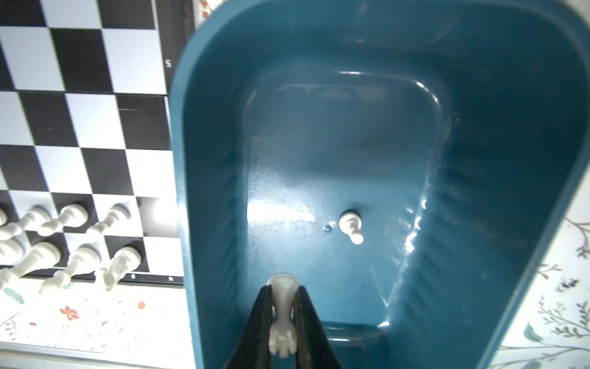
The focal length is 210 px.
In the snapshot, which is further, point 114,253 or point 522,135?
point 114,253

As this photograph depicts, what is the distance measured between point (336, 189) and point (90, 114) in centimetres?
17.0

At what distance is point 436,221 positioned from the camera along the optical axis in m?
0.145

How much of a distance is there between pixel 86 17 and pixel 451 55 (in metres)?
0.198

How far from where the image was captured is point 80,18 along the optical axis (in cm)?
11.6

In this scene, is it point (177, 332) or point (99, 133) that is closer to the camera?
point (99, 133)

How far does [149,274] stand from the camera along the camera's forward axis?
0.552 feet

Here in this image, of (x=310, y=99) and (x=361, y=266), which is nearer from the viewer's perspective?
(x=310, y=99)

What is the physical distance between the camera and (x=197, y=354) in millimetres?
120

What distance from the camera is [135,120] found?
132mm

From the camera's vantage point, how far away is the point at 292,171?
150 millimetres

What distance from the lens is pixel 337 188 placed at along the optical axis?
0.152 metres

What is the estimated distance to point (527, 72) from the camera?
0.277 ft

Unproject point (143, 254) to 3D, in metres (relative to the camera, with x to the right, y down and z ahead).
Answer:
(-0.111, 0.055, 0.163)

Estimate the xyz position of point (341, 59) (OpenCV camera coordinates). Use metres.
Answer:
(0.034, -0.067, 0.122)

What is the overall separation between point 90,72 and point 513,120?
231mm

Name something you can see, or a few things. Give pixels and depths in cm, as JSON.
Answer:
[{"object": "teal tray", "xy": [478, 159], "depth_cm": 11.8}, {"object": "white pawn", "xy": [351, 227], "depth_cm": 14.6}]

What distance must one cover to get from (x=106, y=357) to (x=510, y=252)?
1.202 feet
